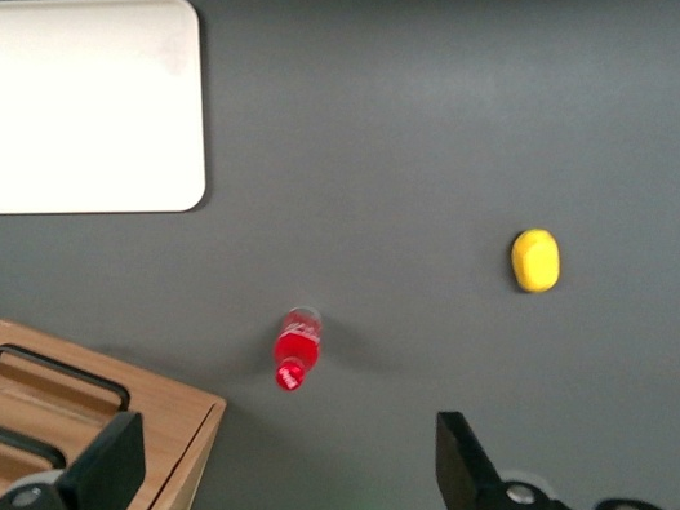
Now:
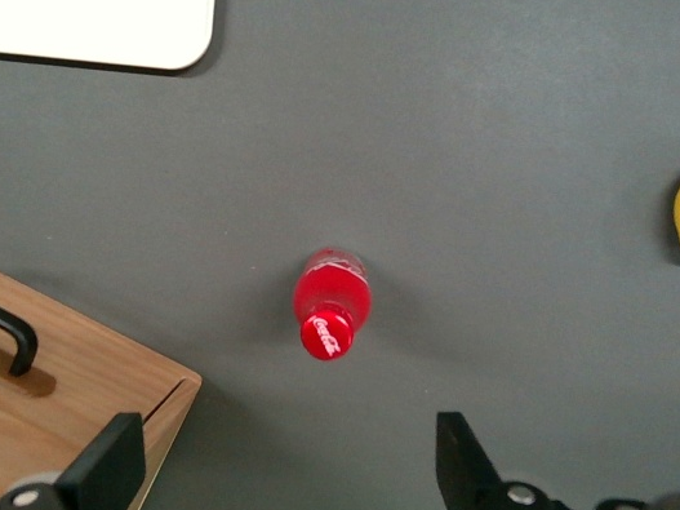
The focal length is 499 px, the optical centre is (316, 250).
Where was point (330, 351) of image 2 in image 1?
[292, 386]
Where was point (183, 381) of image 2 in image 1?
[215, 405]
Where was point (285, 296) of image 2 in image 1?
[272, 342]
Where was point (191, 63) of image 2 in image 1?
[193, 206]
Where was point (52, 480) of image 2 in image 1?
on the gripper
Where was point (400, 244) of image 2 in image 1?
[341, 301]
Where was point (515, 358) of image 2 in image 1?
[425, 364]
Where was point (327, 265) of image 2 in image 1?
[290, 331]
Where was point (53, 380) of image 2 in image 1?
[140, 416]
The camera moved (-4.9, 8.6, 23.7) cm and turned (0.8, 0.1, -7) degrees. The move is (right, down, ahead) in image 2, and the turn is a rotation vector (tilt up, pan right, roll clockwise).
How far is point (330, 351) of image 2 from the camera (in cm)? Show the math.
Same point in image 1: (292, 386)
Lens distortion: small
Corrected for the turn = (292, 386) rotated by (-0.8, -0.1, 7) degrees = (274, 389)
Parallax in x = 274 − 330 = -56 px
Pixels from centre = 274 − 316 = -42 px
Depth = (focal length × move right − pixels from centre × move ahead) / parallax = (499 × (-4.9) − (-42) × 23.7) / (-56) = (-2445.1 − (-995.4)) / (-56) = -1449.7 / (-56) = 25.9 cm
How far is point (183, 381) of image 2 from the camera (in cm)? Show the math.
Same point in image 1: (215, 405)
Lens distortion: small
Corrected for the turn = (215, 405) rotated by (-0.8, -0.1, 7) degrees = (195, 399)
Parallax in y = 399 − 381 = 18 px
Pixels from centre = 399 − 250 = 149 px
Depth = (focal length × move down − pixels from centre × move ahead) / parallax = (499 × 8.6 − 149 × 23.7) / 18 = (4291.4 − 3531.3) / 18 = 760.1 / 18 = 42.2 cm
